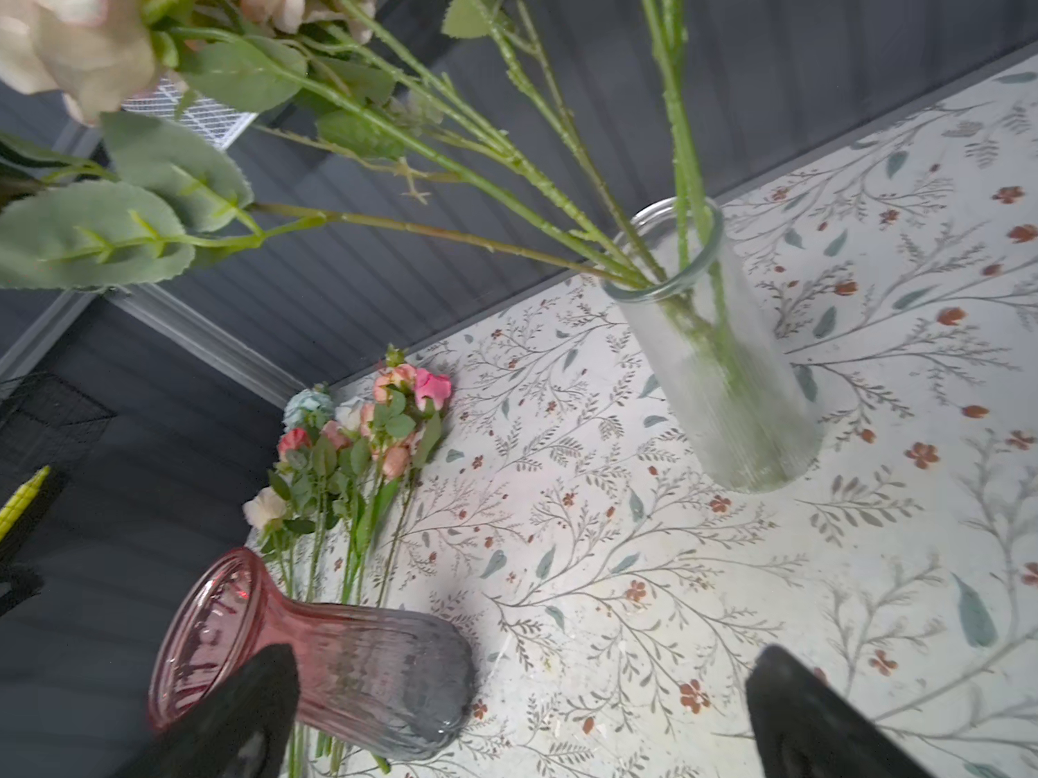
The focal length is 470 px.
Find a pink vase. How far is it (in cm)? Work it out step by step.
Pixel: (384, 662)
Edge pixels: (167, 633), (474, 674)
Apparent span = sqrt((474 - 167)**2 + (674 - 633)**2) = 310 px
Physical span ~ 22.4 cm
Distance from the camera = focal length * physical span / apparent span = 470 * 22.4 / 310 = 34.0 cm
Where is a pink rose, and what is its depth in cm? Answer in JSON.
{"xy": [430, 385], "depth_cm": 61.6}
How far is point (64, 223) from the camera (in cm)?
13.3
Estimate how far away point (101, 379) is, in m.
0.728
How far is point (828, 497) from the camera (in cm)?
31.8
